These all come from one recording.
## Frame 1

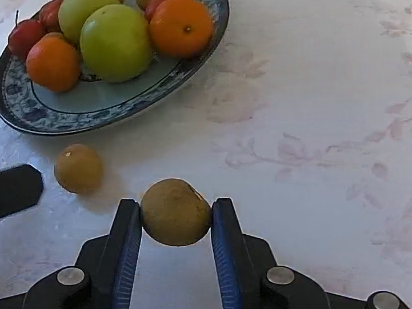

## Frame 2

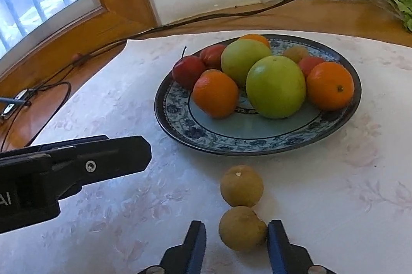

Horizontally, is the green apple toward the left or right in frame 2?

right

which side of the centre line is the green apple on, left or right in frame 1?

left

